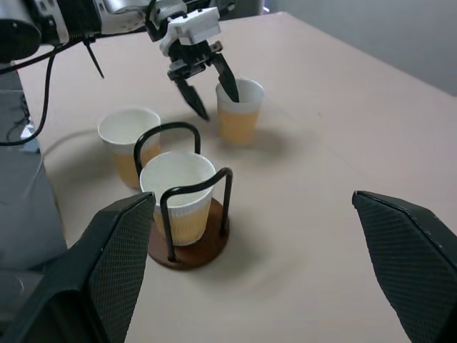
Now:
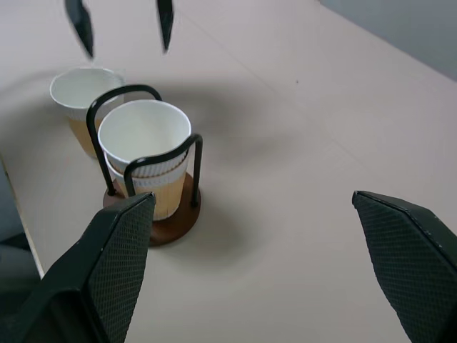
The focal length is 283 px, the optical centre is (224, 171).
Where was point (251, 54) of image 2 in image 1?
[276, 91]
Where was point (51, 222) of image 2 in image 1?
hidden
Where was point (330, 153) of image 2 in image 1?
[354, 185]
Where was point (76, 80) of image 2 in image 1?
[120, 119]
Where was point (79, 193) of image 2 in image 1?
hidden
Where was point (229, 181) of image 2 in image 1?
[255, 211]
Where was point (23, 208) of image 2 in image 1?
[70, 232]
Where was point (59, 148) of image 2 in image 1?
[102, 179]
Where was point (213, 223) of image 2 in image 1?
[240, 250]
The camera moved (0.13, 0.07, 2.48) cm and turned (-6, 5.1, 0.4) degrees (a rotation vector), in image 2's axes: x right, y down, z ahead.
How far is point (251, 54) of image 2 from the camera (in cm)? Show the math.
In image 1: (276, 91)
Lens distortion: small
With the camera's turn undone = (276, 91) rotated by (6, -5.1, -0.4) degrees = (251, 59)
Parallax in y = 59 - 54 = 5 px, too small to triangulate
Depth ≈ 53.5 cm
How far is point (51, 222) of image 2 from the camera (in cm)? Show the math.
In image 1: hidden, so can't triangulate
Depth ≈ 28.4 cm
